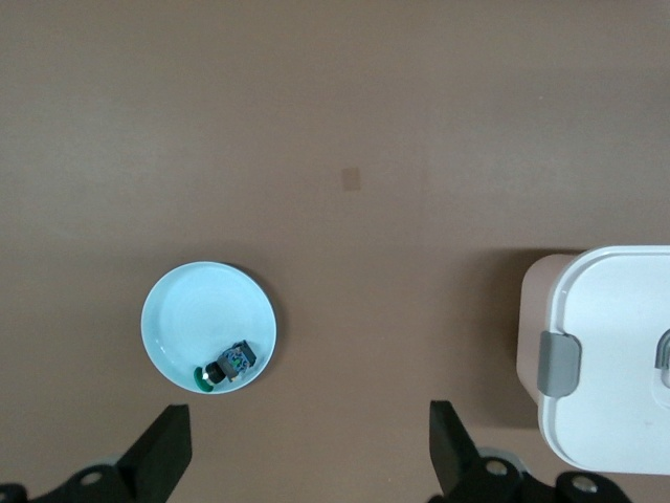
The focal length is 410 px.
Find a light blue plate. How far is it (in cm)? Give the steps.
Pixel: (205, 306)
Endpoints: (141, 327), (275, 327)
Apparent size = 275 - 141 = 134 px
Real size: about 18.4 cm
Depth = focal length * real size / apparent size = 410 * 18.4 / 134 = 56.3 cm
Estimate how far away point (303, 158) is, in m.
0.535
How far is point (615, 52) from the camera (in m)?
0.507
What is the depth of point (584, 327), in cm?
39.7
